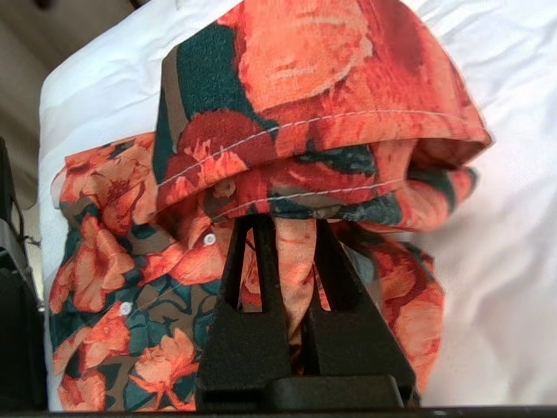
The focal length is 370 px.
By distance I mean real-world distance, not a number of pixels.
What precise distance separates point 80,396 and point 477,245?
0.38m

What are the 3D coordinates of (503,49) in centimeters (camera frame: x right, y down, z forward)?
(21.7, -15.5, 37.7)

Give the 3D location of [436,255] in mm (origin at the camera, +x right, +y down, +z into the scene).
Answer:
(125, 37, 309)

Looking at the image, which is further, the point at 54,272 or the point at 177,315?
the point at 54,272

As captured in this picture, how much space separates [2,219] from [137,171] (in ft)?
0.83

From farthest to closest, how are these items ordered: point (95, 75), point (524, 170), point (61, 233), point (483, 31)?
1. point (95, 75)
2. point (61, 233)
3. point (483, 31)
4. point (524, 170)

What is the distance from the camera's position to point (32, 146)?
1340 millimetres

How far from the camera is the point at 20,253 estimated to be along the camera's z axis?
0.51 meters

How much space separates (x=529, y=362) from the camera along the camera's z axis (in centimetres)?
25.9

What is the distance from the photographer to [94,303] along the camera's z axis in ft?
1.24

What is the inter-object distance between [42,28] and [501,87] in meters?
1.23

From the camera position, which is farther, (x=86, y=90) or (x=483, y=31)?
(x=86, y=90)

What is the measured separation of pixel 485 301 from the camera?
284mm

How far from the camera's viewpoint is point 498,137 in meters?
0.34

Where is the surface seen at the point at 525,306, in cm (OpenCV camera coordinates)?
(17.2, 6.8, 27.4)

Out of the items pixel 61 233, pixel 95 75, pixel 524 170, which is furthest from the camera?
pixel 95 75

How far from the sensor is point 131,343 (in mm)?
346

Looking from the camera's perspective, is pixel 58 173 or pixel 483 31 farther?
pixel 58 173

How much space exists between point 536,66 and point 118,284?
454 millimetres

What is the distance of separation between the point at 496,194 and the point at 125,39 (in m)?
0.61

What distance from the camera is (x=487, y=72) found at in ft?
1.21

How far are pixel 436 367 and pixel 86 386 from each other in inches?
12.22

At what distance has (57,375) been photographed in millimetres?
368
